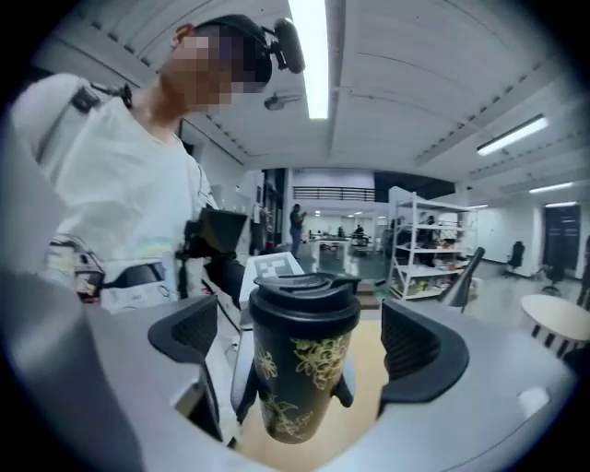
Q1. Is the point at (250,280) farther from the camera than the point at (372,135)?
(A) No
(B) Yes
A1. A

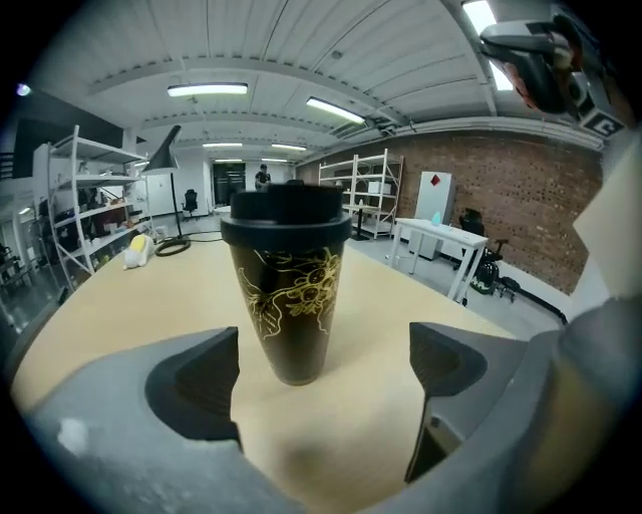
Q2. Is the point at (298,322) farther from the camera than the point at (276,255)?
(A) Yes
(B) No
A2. A

